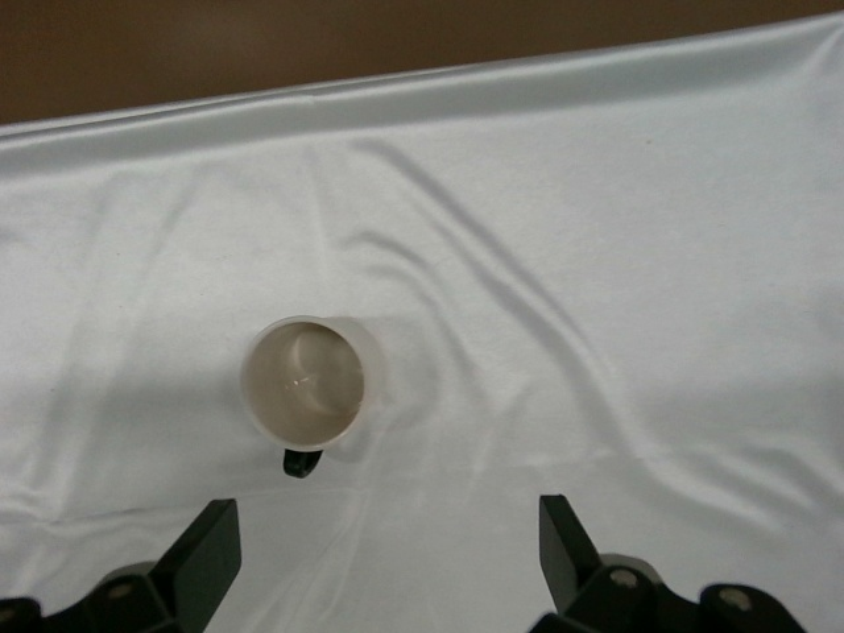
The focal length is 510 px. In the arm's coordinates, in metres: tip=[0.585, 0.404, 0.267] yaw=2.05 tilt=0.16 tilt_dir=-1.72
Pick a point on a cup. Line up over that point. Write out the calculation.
Cup: at (311, 376)
Going straight down, the gripper lands at: (450, 381)
Gap right in the picture ≈ -0.118 m
Gap up in the picture ≈ 0.004 m
Picture right, in the arm's axes = (cos(yaw), sin(yaw)) = (cos(2.05), sin(2.05)) = (-0.461, 0.887)
Picture up, in the arm's axes = (-sin(yaw), cos(yaw)) = (-0.887, -0.461)
Move = gap right * picture right + gap up * picture up = -0.118 * (-0.461, 0.887) + 0.004 * (-0.887, -0.461) = (0.051, -0.107) m
Target = tip + move = (0.585, 0.404) + (0.051, -0.107) = (0.636, 0.297) m
Length of the move = sqrt(0.051^2 + (-0.107)^2) = 0.119 m
Lined up before the move (within 0.02 m)? 0.119 >= 0.02, so no
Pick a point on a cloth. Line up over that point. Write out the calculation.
Cloth: at (584, 249)
Going straight down, the gripper lands at: (450, 381)
Gap right in the picture ≈ 0.111 m
Gap up in the picture ≈ 0.108 m
Picture right, in the arm's axes = (cos(yaw), sin(yaw)) = (cos(2.05), sin(2.05)) = (-0.461, 0.887)
Picture up, in the arm's axes = (-sin(yaw), cos(yaw)) = (-0.887, -0.461)
Move = gap right * picture right + gap up * picture up = 0.111 * (-0.461, 0.887) + 0.108 * (-0.887, -0.461) = (-0.147, 0.049) m
Target = tip + move = (0.585, 0.404) + (-0.147, 0.049) = (0.438, 0.453) m
Length of the move = sqrt((-0.147)^2 + 0.049^2) = 0.155 m
Lined up before the move (within 0.02 m)? 0.155 >= 0.02, so no
